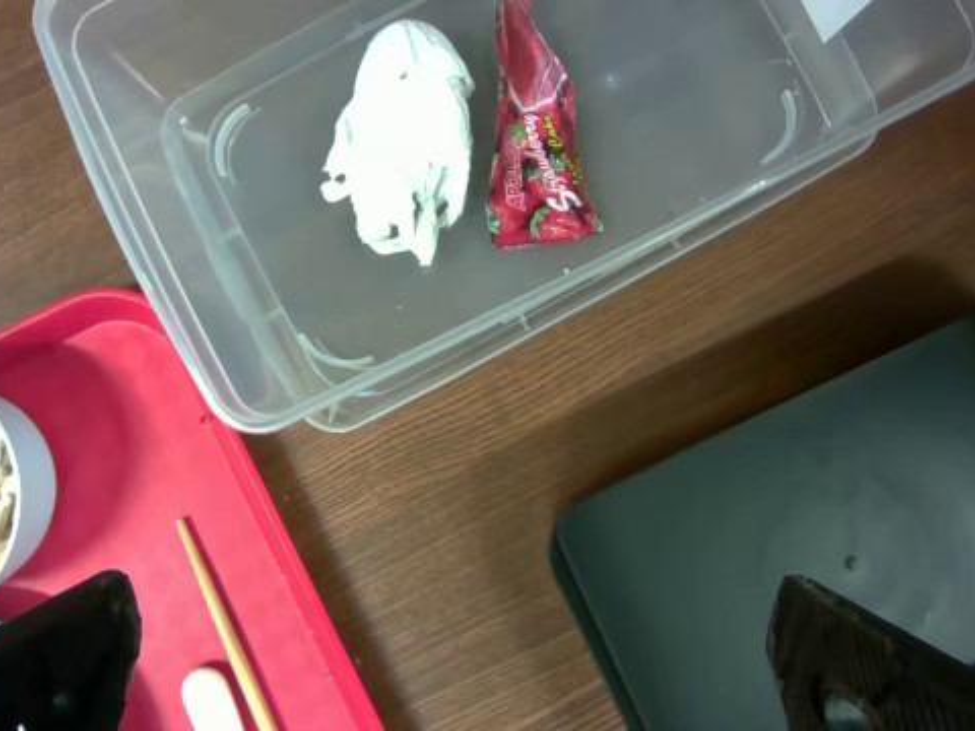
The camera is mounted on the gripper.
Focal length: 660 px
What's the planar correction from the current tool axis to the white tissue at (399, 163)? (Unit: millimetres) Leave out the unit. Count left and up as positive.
(26, 29)
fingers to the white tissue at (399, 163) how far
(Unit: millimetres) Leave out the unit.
245
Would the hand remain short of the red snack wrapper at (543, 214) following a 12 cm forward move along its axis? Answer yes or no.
Yes
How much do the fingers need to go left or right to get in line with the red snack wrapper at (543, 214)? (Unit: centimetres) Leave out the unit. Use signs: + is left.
-4
